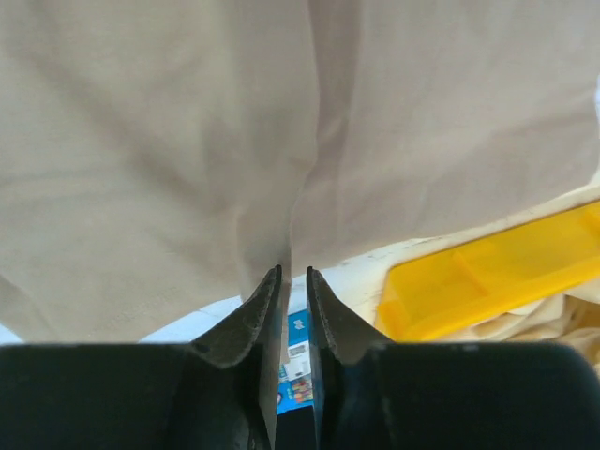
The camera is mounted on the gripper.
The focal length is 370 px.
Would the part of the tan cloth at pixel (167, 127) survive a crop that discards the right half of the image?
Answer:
yes
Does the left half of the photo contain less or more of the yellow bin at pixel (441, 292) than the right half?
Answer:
less
